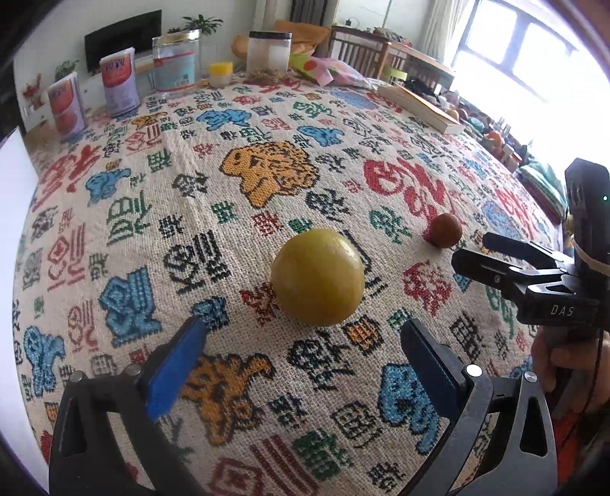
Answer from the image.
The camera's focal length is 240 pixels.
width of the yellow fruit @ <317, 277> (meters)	0.048
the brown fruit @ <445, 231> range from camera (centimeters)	17.7
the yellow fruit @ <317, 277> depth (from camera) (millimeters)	109
